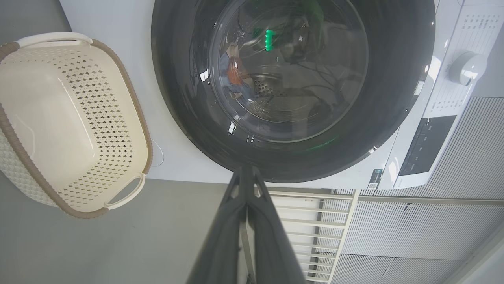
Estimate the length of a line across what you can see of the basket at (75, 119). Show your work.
Physical size ~ 29.6 cm
Endpoints: (75, 33), (75, 216)
Size in the image = 216 - 33 = 183 px
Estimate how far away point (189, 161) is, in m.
0.523
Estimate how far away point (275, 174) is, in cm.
43.9
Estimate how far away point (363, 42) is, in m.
0.313
